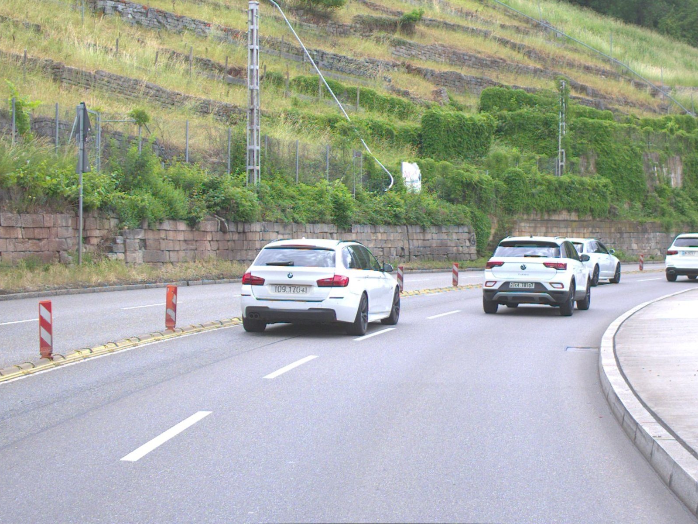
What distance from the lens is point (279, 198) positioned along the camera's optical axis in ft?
156

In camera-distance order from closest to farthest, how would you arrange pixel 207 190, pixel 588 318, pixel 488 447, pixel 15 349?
pixel 488 447
pixel 15 349
pixel 588 318
pixel 207 190

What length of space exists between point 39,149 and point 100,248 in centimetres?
383

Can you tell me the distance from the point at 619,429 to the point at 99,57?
4320cm

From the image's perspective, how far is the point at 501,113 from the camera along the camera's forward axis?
76.8m

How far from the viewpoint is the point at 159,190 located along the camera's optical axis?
40443 mm

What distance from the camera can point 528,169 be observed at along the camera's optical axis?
6690cm

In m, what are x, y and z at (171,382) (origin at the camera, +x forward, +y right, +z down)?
(15.48, -1.84, 1.24)

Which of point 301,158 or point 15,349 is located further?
point 301,158

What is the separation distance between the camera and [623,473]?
10.0 meters

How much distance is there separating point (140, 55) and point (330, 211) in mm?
13999

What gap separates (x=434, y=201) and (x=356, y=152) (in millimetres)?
5033

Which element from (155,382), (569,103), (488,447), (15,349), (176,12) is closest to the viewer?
(488,447)

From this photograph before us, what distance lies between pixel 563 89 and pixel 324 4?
519 inches

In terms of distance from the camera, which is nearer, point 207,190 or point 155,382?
point 155,382

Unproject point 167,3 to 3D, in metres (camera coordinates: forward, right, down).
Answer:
(69.22, -8.39, -11.89)

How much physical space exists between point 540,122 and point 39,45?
31.1 metres

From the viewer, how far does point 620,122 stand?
78.1 m

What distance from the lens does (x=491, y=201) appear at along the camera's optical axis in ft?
213

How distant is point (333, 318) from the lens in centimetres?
2162

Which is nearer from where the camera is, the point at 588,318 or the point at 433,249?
the point at 588,318

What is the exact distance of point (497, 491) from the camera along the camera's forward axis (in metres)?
9.23

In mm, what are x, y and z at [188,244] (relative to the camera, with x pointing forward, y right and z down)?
(41226, -4418, -483)
